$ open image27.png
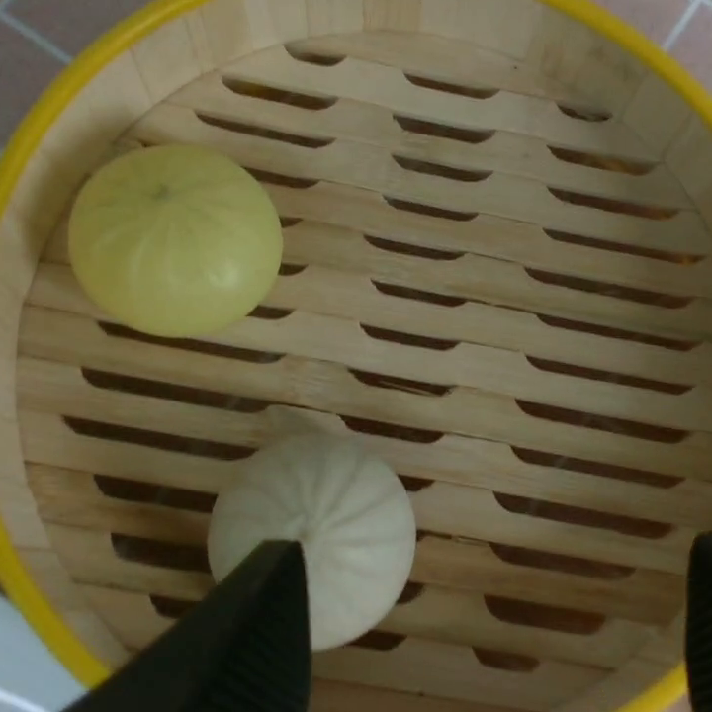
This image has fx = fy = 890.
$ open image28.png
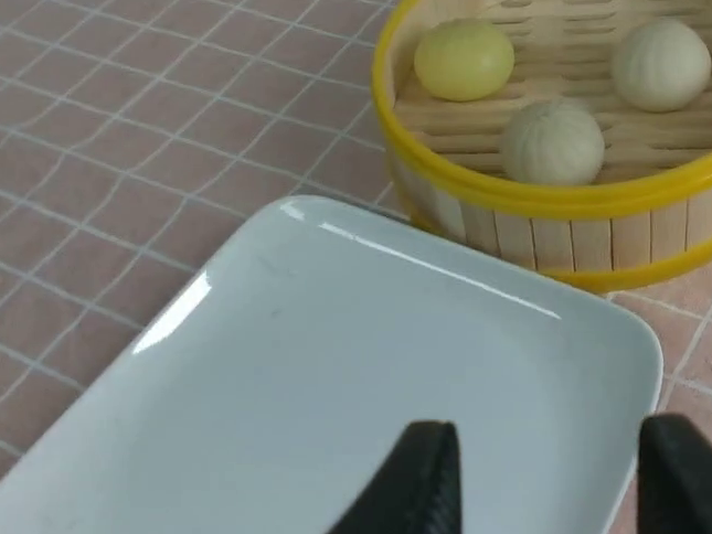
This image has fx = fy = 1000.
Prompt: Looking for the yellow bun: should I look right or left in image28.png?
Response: right

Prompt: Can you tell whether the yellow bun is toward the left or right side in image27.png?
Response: left

